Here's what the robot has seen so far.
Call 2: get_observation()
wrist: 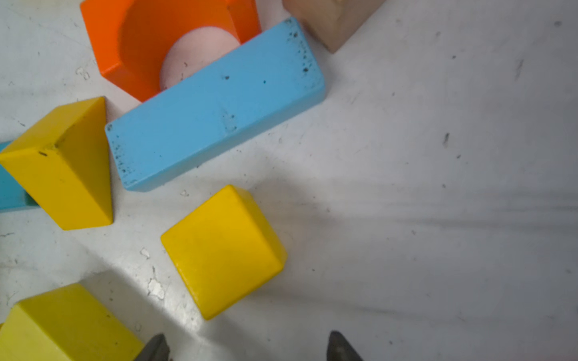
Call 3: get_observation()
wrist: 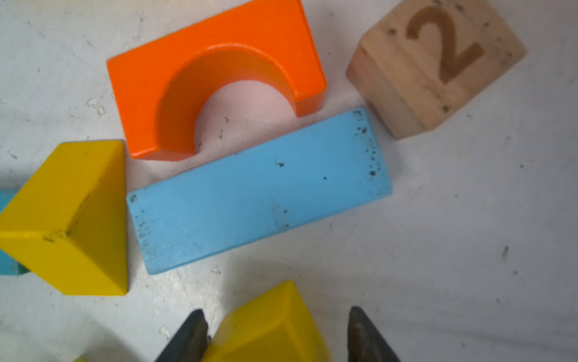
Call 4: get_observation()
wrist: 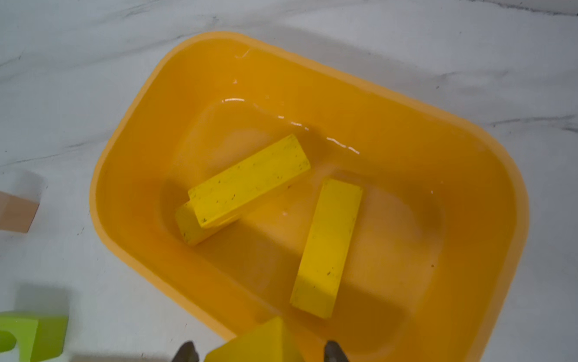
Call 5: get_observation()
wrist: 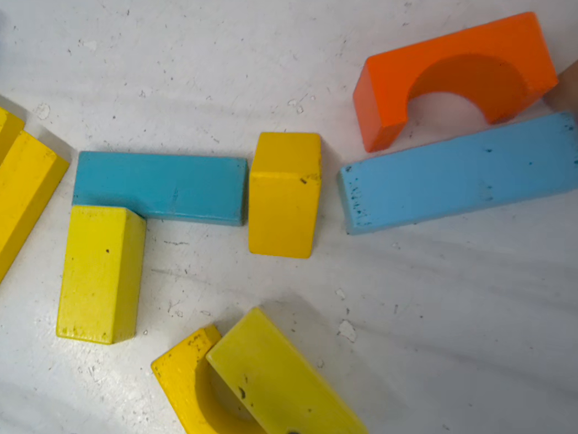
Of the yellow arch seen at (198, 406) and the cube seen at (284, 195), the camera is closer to the yellow arch.
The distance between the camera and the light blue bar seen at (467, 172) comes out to 181 millimetres.
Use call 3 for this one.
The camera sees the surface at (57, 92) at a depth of 111 millimetres.
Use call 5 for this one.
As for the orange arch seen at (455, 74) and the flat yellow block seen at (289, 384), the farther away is the orange arch.
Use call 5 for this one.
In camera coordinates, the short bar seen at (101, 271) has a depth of 152 millimetres.
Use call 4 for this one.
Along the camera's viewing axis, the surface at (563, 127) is 240 millimetres out.
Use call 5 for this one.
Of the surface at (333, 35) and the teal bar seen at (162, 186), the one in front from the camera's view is the teal bar seen at (162, 186).
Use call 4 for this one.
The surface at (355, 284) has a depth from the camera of 215 millimetres.
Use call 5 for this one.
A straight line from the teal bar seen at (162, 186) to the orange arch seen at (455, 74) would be 134 millimetres long.
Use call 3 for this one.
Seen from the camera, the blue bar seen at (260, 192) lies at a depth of 94 millimetres.
